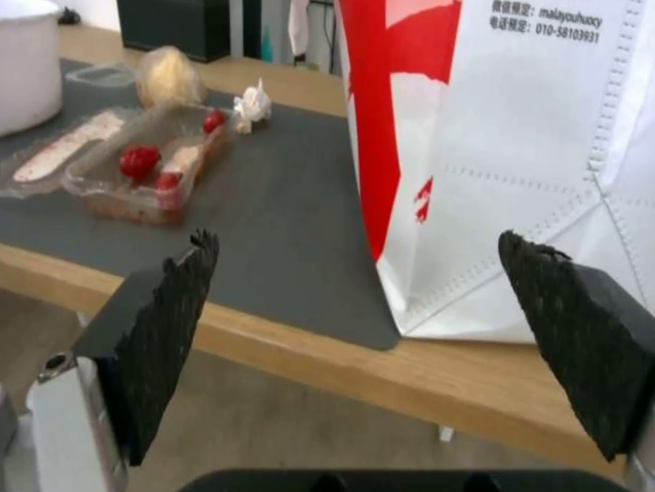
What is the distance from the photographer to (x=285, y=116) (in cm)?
54.9

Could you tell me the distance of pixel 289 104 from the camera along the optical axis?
60.7 cm

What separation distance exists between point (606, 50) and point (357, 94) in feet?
0.477

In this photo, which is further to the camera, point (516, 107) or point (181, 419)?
point (181, 419)

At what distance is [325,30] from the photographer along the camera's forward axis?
1.792 meters

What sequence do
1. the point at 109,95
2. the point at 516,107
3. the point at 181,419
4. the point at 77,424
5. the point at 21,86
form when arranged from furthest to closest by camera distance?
the point at 181,419
the point at 109,95
the point at 21,86
the point at 516,107
the point at 77,424

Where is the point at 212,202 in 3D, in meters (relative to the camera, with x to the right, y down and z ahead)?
(-0.117, -0.034, 0.352)

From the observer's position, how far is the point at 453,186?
209 millimetres

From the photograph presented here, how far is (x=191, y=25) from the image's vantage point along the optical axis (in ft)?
2.375

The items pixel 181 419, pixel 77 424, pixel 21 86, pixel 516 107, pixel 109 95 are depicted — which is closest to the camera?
pixel 77 424

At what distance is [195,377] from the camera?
1120 millimetres

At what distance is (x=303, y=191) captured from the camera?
38.3cm

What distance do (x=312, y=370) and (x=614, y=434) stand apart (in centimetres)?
17.4

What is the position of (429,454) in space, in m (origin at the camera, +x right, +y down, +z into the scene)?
(0.308, 0.474, 1.038)

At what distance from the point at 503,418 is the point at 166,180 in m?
0.304

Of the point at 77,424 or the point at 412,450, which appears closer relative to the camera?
the point at 77,424

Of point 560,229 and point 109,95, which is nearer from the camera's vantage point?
point 560,229

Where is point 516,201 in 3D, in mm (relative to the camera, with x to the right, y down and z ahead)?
(114, -20, 205)

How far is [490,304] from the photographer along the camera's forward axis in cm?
22.6

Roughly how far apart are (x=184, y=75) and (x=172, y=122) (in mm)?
95

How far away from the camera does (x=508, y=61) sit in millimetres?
186

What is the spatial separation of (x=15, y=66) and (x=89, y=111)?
9.6cm

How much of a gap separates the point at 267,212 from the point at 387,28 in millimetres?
183
